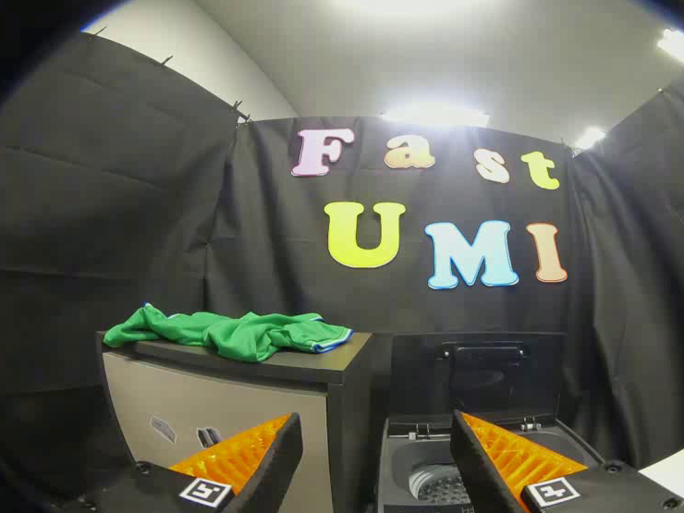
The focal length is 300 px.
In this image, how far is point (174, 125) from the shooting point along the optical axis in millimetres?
998

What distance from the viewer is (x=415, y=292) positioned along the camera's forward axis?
1.103 m

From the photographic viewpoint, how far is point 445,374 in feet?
1.616

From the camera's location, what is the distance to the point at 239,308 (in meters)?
1.089

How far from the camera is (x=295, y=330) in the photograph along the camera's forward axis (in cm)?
37.6

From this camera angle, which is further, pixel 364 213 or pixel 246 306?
pixel 364 213

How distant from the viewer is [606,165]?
1001 millimetres

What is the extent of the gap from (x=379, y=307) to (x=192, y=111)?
1.289m

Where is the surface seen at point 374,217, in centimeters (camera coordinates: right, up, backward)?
(13.0, 18.4, -122.7)

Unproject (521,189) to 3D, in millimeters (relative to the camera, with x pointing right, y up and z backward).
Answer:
(799, 389, -1184)

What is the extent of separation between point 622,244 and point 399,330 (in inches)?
42.38

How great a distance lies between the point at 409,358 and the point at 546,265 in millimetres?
921

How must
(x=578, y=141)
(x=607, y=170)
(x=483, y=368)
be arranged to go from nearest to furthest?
(x=483, y=368)
(x=607, y=170)
(x=578, y=141)

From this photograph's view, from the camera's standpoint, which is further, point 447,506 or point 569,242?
point 569,242

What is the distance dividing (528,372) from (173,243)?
117.6 centimetres

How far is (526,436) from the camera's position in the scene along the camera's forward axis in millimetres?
391

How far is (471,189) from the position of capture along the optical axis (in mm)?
1201
